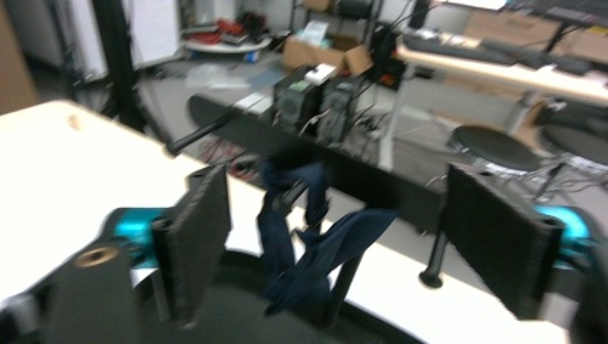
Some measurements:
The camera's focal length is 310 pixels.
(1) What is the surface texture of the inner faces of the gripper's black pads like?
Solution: Rough and grainy
(2) Roughly how much farther back than the spot located at x=237, y=317 is the spot at x=558, y=103?
Solution: roughly 117.7 centimeters
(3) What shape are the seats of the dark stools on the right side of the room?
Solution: Round
(4) What distance is the spot at x=501, y=53 from the camera at?
Solution: roughly 127.5 centimeters
(5) Estimate how far from the lens the spot at x=532, y=162 is.
Solution: roughly 106.8 centimeters
(6) Need depth of the black bar located at x=287, y=144 from the camera.
Solution: roughly 16.5 centimeters
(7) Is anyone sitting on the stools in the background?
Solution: No, the stools are empty.
